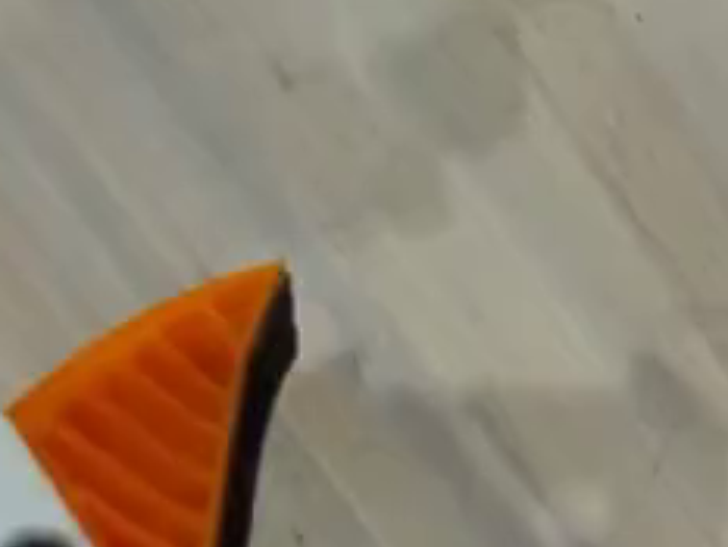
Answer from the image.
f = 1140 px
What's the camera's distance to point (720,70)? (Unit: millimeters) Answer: 424 mm
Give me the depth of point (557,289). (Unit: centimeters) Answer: 42.1 cm
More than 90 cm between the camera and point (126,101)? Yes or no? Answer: no
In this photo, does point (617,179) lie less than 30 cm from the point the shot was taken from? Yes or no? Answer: no
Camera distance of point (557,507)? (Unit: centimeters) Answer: 41.9 cm
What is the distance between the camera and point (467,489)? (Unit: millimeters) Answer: 418 mm
